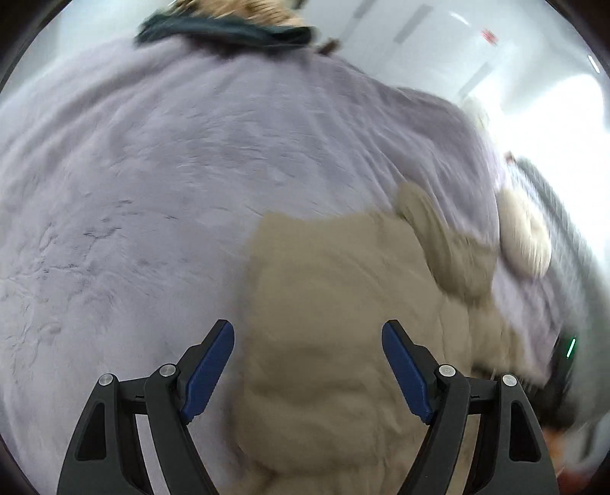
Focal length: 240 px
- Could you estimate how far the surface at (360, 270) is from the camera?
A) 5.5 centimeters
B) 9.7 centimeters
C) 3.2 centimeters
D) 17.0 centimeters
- D)
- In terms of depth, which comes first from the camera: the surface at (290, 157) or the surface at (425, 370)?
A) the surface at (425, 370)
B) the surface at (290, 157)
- A)
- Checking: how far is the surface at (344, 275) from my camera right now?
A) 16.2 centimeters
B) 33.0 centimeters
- A)
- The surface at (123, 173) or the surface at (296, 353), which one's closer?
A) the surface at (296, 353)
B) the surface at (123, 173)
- A)
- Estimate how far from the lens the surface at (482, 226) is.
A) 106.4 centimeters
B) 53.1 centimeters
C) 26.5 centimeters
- B)
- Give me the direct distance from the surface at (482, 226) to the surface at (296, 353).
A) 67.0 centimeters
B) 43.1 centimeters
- A)
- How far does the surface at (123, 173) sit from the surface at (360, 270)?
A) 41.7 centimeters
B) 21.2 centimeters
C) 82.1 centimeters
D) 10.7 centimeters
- B)
